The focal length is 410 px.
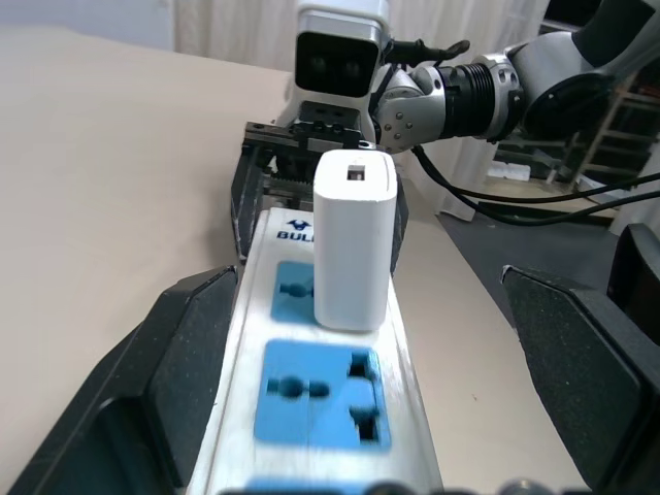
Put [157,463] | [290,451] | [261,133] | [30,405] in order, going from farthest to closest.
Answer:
[261,133], [30,405], [290,451], [157,463]

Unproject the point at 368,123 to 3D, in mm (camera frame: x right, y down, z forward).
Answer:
(22, -74, 236)

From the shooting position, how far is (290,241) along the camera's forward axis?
16.1cm

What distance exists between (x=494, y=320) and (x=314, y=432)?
0.131 metres

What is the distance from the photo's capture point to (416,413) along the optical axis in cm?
10.3

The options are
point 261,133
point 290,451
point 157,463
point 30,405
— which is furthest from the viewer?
point 261,133

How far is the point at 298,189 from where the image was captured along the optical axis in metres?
0.236

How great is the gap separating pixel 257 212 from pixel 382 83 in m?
0.146

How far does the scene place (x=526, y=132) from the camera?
301mm

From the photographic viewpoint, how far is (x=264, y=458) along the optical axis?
0.291 ft

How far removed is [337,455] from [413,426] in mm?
21

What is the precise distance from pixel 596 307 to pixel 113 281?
0.572 feet

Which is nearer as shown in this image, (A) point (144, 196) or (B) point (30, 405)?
(B) point (30, 405)

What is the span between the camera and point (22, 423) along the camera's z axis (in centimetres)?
11.6

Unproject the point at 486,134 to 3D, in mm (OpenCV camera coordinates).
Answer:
(118, -88, 306)

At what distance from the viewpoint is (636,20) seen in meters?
0.241

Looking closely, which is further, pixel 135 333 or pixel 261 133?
pixel 261 133

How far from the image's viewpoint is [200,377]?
0.076m

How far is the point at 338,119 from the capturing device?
0.220 meters

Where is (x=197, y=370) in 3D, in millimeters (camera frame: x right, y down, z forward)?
(-25, 23, 75)

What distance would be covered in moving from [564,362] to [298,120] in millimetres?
179

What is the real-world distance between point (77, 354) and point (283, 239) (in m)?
0.083
